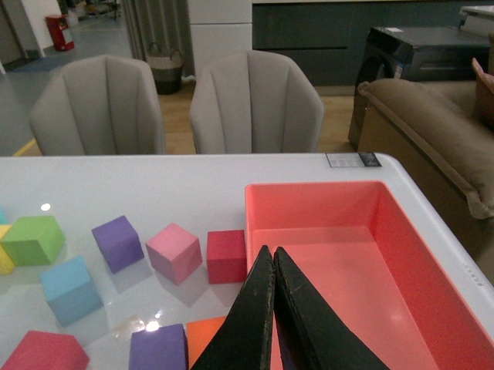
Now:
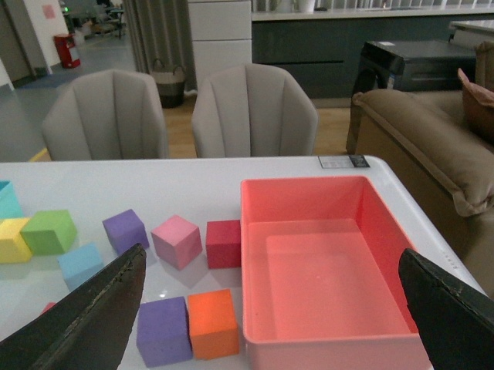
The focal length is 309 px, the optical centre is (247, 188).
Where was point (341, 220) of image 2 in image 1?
[353, 227]
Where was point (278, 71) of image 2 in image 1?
[281, 59]
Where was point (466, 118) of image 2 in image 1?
[479, 111]
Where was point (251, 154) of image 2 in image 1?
[252, 149]
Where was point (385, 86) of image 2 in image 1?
[392, 75]
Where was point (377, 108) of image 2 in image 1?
[384, 99]
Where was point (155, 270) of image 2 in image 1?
[150, 284]
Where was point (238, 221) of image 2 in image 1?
[242, 231]
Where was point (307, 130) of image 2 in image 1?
[313, 124]
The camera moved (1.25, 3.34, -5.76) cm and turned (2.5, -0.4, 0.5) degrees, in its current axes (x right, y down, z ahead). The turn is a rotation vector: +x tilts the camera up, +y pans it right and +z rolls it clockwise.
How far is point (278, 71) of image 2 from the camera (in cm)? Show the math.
In image 1: (281, 59)
Lens distortion: small
Corrected for the turn = (281, 59) rotated by (-2.5, 0.4, -0.5) degrees = (282, 74)
Parallax in x = 282 − 278 = 4 px, too small to triangulate
Estimated depth ≈ 108.3 cm
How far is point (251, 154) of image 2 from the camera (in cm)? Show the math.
In image 1: (252, 149)
Lens distortion: small
Corrected for the turn = (252, 149) rotated by (-2.5, 0.4, -0.5) degrees = (254, 163)
Parallax in y = 163 − 154 = 9 px, too small to triangulate
Estimated depth ≈ 117.1 cm
